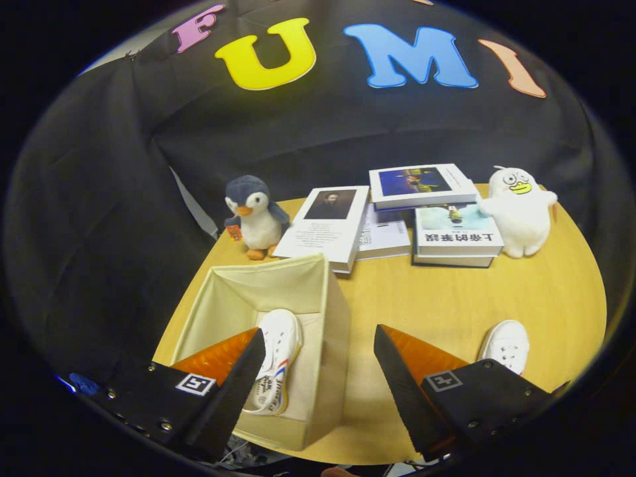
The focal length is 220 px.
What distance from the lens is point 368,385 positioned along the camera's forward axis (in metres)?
0.260

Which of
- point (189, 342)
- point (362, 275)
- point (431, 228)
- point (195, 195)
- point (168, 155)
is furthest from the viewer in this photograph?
point (195, 195)

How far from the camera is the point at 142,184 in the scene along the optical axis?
664mm

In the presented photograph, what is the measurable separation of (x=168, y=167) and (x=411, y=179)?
0.993 m

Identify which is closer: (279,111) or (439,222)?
(439,222)

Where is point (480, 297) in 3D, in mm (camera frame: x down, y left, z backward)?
(119, -298, -302)

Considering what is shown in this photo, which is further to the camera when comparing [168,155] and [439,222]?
[168,155]

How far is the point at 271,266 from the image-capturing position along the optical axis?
0.288m

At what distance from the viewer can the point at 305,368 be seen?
0.302 m

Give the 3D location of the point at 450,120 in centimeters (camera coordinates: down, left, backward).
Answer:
(-43.7, -42.1, -49.7)

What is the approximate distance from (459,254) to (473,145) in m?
0.518

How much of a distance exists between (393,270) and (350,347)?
19.4 cm

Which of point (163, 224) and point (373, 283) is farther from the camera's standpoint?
point (163, 224)

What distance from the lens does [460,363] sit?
7.4 cm

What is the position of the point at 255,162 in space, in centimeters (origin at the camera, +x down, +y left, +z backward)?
(-33.7, 24.0, -76.9)

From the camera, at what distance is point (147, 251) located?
70.2 cm

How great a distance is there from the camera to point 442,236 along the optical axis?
0.355m

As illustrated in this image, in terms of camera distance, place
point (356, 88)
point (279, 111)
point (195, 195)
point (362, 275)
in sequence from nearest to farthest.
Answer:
point (362, 275), point (356, 88), point (279, 111), point (195, 195)

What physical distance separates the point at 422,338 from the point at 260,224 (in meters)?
0.433

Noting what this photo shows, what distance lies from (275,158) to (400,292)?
66.2 cm

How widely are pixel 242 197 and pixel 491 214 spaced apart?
526 mm

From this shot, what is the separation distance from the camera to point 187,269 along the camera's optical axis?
34.65 inches

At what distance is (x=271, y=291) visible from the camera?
32.8 centimetres
